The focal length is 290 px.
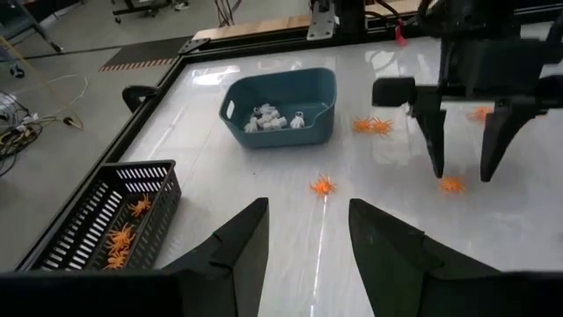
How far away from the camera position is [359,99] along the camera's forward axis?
0.428m

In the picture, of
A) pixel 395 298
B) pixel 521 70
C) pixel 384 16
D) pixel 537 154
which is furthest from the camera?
pixel 384 16

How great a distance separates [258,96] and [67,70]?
11.881 feet

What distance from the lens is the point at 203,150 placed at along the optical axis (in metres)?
0.426

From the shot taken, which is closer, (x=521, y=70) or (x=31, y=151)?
(x=521, y=70)

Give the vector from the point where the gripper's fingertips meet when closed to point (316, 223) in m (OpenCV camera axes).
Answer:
(0.024, 0.048, 0.197)

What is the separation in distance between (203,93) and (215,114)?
7.8 cm

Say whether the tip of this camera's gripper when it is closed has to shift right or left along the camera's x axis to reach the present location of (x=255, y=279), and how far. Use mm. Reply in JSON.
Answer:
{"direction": "left", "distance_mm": 18}

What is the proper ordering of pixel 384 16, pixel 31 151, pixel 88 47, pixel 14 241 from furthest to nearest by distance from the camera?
pixel 88 47 > pixel 31 151 > pixel 14 241 > pixel 384 16

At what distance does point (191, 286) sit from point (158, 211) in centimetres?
30.7

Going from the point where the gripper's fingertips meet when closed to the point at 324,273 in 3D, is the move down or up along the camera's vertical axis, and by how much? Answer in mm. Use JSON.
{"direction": "down", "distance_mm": 87}

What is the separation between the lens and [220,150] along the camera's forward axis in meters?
0.418

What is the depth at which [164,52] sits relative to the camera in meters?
2.833

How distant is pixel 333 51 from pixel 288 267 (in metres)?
0.414

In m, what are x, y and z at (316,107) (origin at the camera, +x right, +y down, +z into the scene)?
(0.048, -0.080, 0.428)

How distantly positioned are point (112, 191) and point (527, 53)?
17.64 inches

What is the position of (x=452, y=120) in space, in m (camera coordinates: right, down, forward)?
(0.216, -0.052, 0.362)

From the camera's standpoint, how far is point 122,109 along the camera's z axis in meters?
2.253

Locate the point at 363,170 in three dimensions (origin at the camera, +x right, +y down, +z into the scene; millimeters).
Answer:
(95, 11, 339)

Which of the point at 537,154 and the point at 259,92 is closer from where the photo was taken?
the point at 537,154

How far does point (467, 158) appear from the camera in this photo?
32.1 cm

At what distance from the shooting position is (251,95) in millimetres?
435

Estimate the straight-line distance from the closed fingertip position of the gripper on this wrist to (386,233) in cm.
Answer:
3.8

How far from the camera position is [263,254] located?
3.51 inches

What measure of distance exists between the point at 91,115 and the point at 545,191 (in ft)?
9.020

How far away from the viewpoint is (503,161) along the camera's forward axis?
307mm
